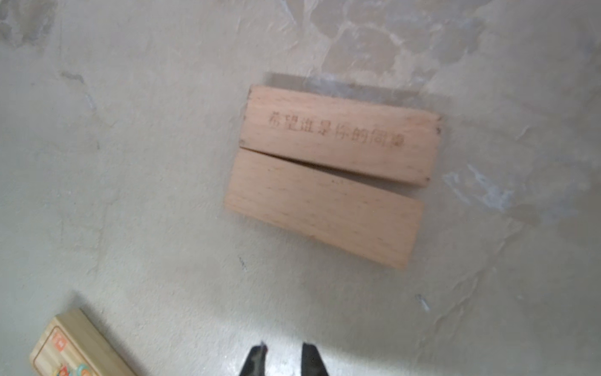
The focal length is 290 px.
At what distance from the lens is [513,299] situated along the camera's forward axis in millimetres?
111

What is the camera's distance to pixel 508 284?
0.112 m

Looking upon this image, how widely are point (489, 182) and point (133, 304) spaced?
171 millimetres

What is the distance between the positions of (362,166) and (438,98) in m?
0.042

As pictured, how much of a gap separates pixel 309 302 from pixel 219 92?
0.101 m

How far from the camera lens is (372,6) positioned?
127 mm

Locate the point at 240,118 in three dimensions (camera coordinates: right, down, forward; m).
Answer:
(-0.029, -0.030, 0.136)

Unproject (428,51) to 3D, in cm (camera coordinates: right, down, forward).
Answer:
(5.1, -5.1, 12.2)

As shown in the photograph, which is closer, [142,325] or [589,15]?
[589,15]

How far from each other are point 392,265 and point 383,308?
24 mm

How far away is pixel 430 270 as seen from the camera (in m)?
0.117

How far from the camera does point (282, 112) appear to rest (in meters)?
0.117

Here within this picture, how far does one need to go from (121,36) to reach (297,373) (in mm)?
181

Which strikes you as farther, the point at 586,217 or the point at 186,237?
the point at 186,237

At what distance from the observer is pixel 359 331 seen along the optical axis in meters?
0.121

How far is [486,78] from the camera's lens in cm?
11.7

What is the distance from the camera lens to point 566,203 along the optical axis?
110mm

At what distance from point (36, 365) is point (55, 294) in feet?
0.109

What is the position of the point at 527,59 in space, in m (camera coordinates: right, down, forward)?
(0.085, -0.045, 0.115)

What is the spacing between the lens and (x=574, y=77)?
11.2 cm

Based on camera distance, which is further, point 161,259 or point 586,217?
point 161,259
